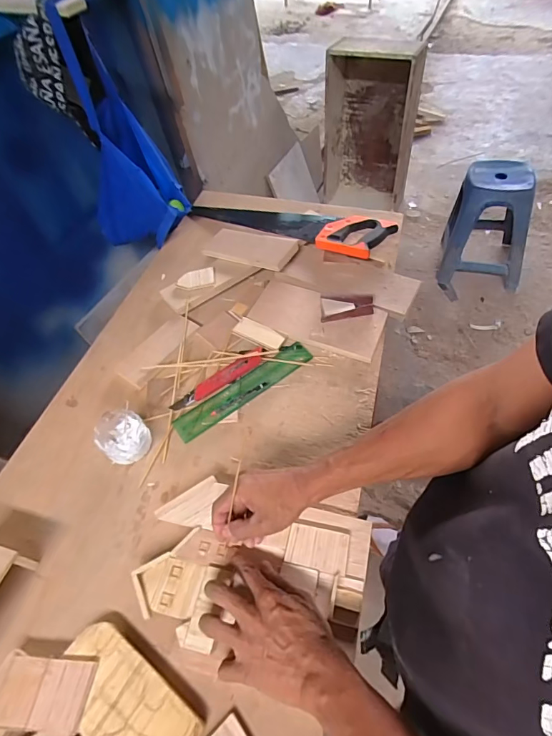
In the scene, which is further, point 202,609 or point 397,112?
point 397,112

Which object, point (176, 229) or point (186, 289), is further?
point (176, 229)

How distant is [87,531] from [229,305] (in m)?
0.44

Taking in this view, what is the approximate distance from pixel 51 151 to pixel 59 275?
0.910 feet

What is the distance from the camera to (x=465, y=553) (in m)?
0.33

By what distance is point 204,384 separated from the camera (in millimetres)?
695

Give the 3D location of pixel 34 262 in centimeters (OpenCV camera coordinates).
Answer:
(-54.5, -24.6, 96.5)

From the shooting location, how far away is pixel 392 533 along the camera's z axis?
4.134 feet

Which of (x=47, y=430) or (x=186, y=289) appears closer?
(x=47, y=430)

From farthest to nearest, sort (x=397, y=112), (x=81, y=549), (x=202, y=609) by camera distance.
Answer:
1. (x=397, y=112)
2. (x=81, y=549)
3. (x=202, y=609)

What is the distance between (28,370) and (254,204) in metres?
0.66

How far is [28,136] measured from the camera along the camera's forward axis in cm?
85.7

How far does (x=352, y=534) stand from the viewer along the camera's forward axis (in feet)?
1.82

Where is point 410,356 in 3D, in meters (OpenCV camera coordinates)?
(0.545, -0.052, 1.640)

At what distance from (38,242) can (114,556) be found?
0.73 meters

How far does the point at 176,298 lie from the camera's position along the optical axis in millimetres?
808

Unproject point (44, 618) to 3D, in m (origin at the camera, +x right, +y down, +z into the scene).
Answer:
(-0.275, 0.296, 0.556)

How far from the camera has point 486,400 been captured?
0.38 metres

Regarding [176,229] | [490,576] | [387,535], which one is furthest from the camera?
[387,535]

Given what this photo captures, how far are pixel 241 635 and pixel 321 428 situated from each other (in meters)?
0.29

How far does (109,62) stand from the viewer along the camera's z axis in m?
0.96

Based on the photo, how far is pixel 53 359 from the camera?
41.93 inches

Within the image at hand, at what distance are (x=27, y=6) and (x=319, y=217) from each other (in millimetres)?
623
